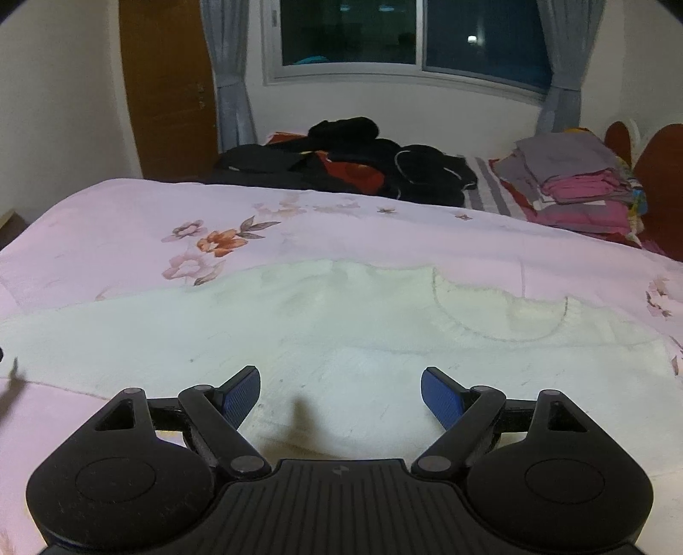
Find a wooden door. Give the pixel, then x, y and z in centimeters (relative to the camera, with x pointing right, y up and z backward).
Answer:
(167,86), at (-114.6, 139.7, -156.2)

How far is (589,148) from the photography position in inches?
38.70

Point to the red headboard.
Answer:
(662,179)

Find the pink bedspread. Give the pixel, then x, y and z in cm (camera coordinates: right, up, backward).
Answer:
(107,214), at (-39.4, 13.8, -42.6)

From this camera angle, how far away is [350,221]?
37.1cm

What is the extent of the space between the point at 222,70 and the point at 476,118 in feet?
4.780

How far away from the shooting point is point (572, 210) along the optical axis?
0.934 m

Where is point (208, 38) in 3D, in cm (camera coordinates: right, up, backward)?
(-73.6, 144.8, -124.6)

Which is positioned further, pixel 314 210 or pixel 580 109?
pixel 580 109

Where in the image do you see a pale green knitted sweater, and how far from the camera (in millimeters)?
(342, 333), 247 millimeters

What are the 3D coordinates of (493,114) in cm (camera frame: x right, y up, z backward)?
(86.0, 100.4, -141.2)

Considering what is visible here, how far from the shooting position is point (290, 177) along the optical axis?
3.233 ft

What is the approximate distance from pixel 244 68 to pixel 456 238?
1.830 m

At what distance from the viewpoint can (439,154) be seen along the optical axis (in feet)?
3.468

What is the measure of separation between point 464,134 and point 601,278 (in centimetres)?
157.2

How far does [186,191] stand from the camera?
477 millimetres

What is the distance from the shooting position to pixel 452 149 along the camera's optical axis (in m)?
1.603

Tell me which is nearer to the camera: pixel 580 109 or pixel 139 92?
pixel 580 109

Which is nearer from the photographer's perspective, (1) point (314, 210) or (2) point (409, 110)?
(1) point (314, 210)

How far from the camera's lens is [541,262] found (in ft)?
1.028

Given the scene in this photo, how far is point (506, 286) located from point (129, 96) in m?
2.611
